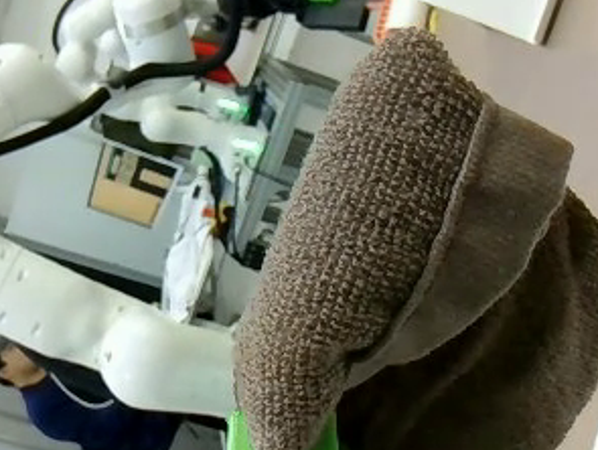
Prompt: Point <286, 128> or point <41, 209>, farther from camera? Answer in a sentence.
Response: Point <41, 209> is more distant.

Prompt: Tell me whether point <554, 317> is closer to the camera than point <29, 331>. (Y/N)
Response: Y

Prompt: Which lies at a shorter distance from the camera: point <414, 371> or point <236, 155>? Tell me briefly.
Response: Closer: point <414, 371>

